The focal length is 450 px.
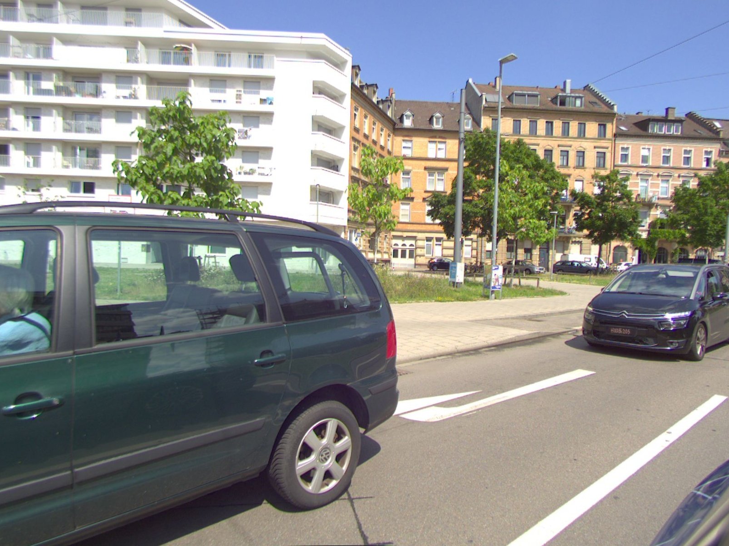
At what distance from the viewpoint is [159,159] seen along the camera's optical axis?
12.2 meters

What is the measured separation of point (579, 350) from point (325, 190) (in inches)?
1305

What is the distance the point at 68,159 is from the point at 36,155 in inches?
94.0

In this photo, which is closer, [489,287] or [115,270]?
[115,270]

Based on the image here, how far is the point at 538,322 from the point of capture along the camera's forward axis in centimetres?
1197

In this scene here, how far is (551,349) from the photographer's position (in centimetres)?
845

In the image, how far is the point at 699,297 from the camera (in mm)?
7955

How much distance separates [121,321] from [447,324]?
25.3 feet

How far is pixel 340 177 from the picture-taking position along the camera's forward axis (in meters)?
39.2

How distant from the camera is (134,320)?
11.7 ft

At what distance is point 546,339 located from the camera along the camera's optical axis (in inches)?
379

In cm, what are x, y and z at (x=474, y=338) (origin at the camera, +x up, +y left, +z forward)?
(-123, -211, 889)

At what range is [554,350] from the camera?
27.7ft

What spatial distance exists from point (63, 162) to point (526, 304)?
1460 inches

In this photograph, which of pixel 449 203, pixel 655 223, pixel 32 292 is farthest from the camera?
pixel 655 223

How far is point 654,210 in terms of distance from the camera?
55484 millimetres

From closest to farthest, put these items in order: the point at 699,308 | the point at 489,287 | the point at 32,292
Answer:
the point at 32,292 < the point at 699,308 < the point at 489,287

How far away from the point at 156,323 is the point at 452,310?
1016 centimetres

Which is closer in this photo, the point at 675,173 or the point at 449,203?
the point at 449,203

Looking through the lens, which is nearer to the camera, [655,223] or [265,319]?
[265,319]

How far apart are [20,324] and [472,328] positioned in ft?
29.6

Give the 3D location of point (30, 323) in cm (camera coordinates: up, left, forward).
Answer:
(-22, 150, 196)

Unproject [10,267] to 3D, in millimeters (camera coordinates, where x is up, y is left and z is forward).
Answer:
(24, 1623, 1999)
